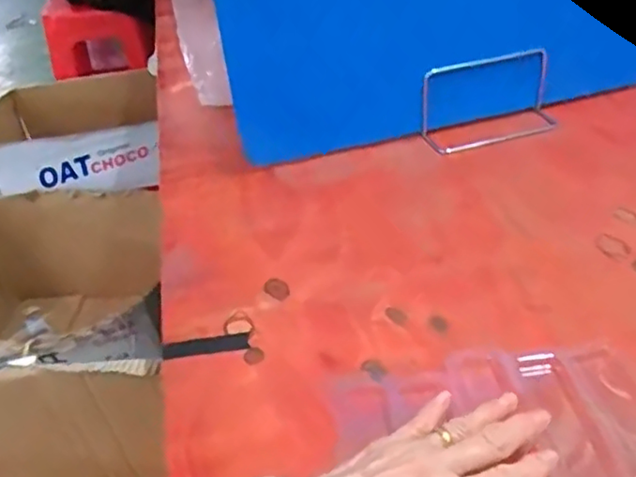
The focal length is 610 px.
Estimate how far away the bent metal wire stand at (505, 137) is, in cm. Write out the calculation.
Edge pixels: (421, 115), (544, 90)
Real size ≈ 14.3 cm
Size in pixels = √((544 - 421)² + (115 - 90)²) = 126 px
Distance = focal length × real size / size in pixels = 610 × 14.3 / 126 = 69.2 cm
